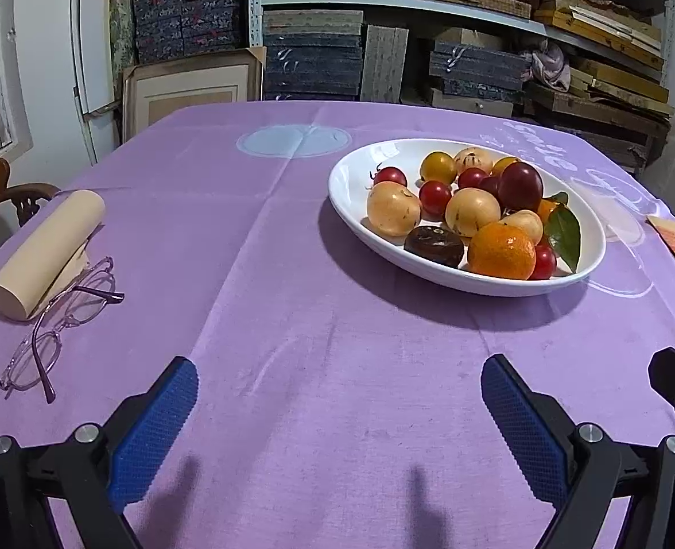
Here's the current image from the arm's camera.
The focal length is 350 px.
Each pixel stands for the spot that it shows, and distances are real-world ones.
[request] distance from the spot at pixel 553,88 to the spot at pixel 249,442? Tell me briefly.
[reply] Looks like 158.7 cm.
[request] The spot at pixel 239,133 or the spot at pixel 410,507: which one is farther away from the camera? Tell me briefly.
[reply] The spot at pixel 239,133 is farther.
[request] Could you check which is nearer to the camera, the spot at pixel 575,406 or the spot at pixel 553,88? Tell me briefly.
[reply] That would be the spot at pixel 575,406.
